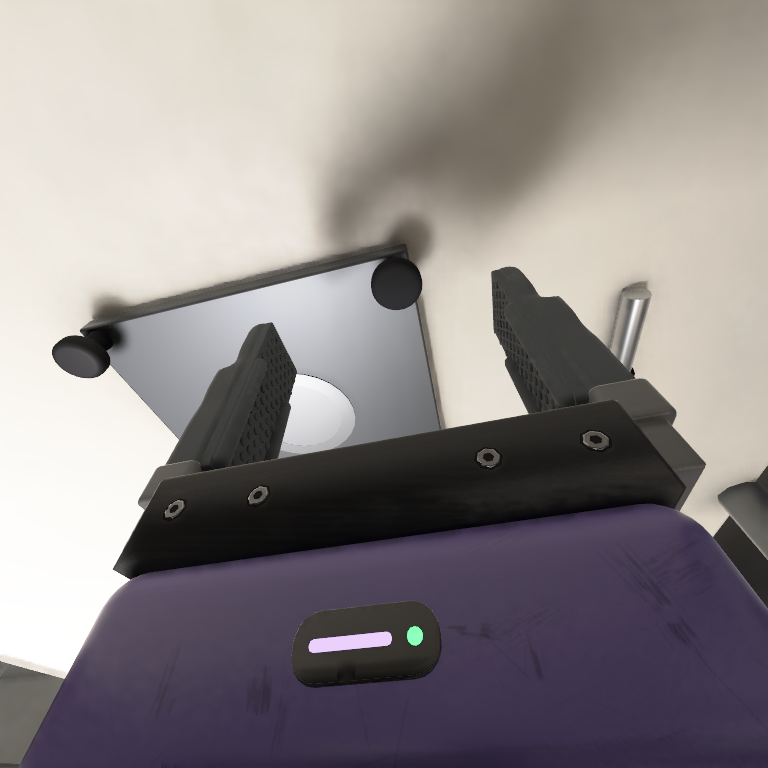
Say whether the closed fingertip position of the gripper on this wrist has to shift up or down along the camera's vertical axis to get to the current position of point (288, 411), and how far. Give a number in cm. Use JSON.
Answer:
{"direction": "down", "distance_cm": 3.6}

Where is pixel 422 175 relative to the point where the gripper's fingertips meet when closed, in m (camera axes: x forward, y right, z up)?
(0.037, 0.020, 0.087)

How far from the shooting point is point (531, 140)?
18.0cm

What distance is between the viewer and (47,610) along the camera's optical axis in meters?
0.568

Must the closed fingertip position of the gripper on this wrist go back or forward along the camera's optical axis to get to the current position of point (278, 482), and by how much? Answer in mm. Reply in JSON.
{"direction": "back", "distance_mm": 84}

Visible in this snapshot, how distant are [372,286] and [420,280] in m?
0.026

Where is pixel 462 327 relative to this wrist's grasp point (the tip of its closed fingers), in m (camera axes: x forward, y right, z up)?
(0.098, 0.056, 0.015)

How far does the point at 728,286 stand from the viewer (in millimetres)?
235

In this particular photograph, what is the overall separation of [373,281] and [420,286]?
0.025m

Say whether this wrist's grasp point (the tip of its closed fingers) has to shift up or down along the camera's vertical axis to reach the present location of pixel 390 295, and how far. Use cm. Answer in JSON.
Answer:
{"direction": "up", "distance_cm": 2.3}

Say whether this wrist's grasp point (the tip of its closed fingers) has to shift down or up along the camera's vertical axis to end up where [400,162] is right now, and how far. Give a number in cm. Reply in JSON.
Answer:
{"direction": "up", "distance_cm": 9.2}

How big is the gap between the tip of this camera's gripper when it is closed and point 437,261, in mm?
91

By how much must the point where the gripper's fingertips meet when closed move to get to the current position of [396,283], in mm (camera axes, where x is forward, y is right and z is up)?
(34, 6, 28)

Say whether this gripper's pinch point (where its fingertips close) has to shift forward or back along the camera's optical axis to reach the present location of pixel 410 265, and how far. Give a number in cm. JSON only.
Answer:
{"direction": "forward", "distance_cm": 3.1}

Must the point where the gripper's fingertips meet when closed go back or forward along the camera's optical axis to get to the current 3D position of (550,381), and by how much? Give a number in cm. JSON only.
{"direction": "back", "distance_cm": 6.4}

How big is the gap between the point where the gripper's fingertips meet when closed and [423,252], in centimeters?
8.8

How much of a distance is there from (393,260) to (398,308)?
0.026 metres

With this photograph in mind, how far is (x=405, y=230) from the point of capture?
0.207 meters

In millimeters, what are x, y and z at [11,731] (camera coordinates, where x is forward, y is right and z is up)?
(3315, -3534, -3297)

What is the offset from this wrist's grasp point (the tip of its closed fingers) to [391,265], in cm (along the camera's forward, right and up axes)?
(2.9, 0.3, 3.6)
